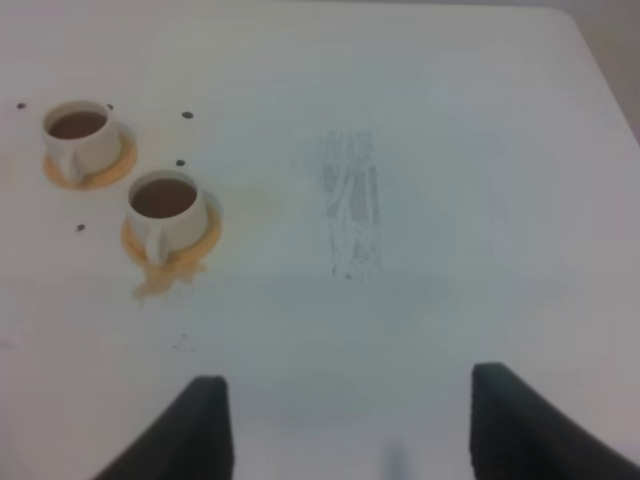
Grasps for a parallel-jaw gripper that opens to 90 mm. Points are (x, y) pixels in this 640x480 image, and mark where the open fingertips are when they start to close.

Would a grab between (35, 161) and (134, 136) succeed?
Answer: Yes

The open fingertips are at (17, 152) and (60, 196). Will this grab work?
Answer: No

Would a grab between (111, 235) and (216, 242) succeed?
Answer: Yes

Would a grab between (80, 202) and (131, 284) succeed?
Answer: No

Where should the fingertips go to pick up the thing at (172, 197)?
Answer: [[115, 233], [221, 212]]

